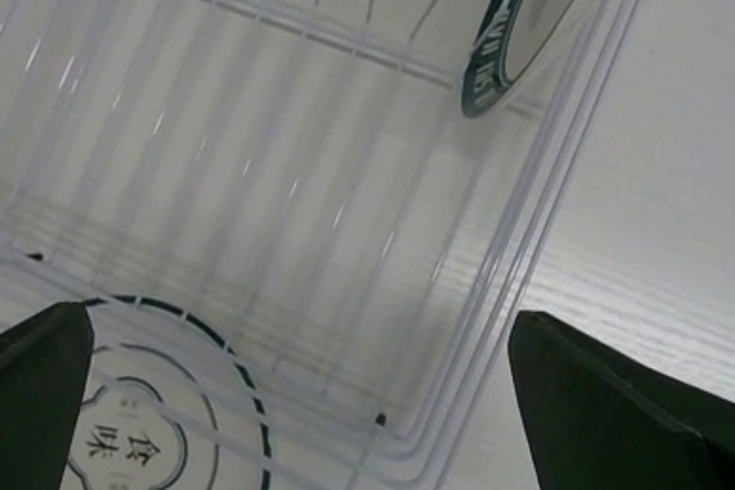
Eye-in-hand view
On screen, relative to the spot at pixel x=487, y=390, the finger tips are higher.
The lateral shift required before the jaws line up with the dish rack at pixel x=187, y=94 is 69 mm left.
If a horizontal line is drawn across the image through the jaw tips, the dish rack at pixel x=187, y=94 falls above it.
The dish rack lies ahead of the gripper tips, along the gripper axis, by 279 mm.
